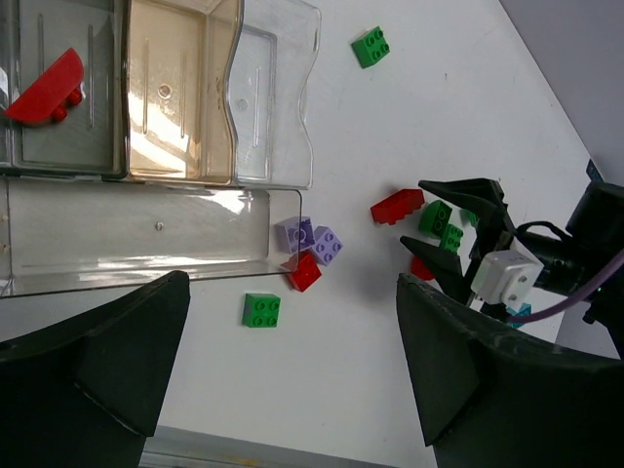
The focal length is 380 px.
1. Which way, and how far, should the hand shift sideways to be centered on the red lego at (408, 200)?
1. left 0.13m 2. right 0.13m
2
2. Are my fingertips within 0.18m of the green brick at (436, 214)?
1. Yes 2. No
2
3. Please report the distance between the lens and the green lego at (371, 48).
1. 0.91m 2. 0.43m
2
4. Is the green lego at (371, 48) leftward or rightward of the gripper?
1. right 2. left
1
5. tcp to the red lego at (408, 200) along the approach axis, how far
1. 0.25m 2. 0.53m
1
